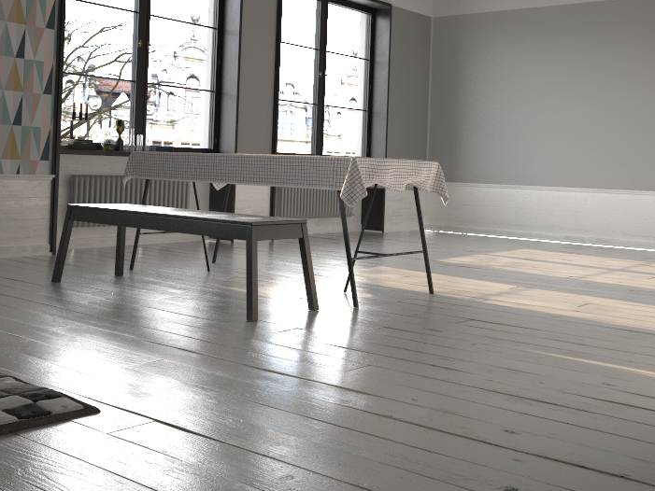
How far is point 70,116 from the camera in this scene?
4100cm

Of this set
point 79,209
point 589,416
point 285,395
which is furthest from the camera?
point 79,209

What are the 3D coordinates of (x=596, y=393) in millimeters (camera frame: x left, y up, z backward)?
(-903, -496, -2780)

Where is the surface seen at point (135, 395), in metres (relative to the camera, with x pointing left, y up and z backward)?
(0.59, -0.46, -2.66)

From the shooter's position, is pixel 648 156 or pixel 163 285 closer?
pixel 163 285

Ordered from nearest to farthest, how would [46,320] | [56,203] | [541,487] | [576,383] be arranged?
[541,487] → [576,383] → [46,320] → [56,203]

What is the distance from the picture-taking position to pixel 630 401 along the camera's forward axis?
2682mm

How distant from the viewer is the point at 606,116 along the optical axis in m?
8.54

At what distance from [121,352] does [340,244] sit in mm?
4751

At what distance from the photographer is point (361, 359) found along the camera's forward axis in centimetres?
320

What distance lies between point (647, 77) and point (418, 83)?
107 inches

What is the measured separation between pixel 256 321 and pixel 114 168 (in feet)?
11.8

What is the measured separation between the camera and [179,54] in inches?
1792

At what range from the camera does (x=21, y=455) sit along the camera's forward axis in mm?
2136

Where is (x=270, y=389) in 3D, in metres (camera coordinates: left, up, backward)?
(0.18, -0.46, -2.76)

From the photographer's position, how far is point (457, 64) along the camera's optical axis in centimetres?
971

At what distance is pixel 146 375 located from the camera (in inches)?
114

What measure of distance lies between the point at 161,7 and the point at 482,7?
124 feet

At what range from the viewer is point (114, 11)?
138 ft

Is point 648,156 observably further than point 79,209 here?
Yes

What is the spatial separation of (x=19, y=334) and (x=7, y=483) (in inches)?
65.7

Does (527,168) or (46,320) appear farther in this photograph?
(527,168)

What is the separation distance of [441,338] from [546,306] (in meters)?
1.16
